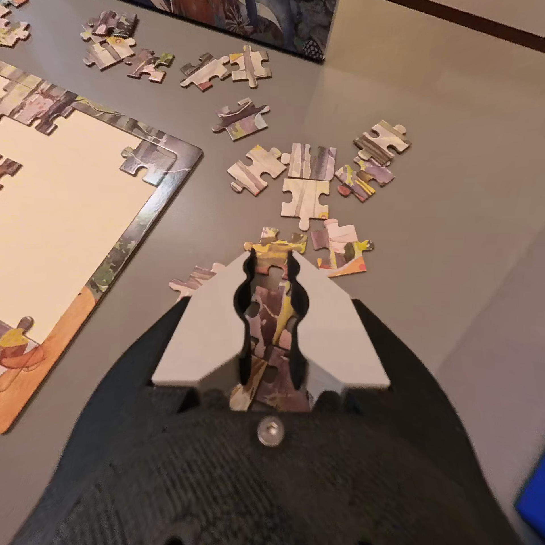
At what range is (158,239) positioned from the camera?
0.524ft

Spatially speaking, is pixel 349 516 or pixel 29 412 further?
pixel 29 412

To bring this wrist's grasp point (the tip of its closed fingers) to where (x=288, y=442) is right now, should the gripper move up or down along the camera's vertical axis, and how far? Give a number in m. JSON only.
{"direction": "down", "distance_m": 0.050}

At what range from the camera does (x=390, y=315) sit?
0.146 m

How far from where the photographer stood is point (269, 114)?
0.190 metres

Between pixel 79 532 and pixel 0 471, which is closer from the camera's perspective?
pixel 79 532

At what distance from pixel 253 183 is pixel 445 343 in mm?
167

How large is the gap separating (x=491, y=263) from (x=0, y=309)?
0.323 metres

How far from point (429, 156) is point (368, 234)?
0.278ft

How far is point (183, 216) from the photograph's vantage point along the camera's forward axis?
16.4 centimetres

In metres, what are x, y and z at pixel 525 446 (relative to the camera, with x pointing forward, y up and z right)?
(0.126, -0.096, 0.139)

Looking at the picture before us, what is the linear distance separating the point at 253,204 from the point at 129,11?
244 mm

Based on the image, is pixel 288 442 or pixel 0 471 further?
pixel 0 471

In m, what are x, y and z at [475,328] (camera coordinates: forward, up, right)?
(0.143, -0.035, 0.127)

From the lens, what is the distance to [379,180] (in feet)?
0.560

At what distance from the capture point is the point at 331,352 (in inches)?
2.81

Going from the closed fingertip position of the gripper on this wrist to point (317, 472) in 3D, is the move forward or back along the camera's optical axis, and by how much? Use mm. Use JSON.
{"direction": "back", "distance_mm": 109}

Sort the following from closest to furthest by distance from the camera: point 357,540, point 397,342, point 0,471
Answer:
point 357,540 → point 397,342 → point 0,471

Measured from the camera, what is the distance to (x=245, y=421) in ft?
0.168

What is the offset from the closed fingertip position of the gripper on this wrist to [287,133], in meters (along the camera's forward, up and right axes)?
(0.031, 0.097, 0.012)

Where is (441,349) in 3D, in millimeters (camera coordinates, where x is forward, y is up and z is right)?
(140, -47, 103)

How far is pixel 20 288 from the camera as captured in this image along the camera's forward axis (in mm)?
150

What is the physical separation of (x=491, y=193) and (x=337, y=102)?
0.138 metres

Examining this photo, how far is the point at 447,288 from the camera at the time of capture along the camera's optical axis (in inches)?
5.90

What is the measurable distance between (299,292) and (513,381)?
0.476 ft

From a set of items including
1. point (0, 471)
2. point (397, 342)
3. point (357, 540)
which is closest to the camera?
point (357, 540)

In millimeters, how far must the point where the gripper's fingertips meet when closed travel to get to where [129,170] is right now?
128
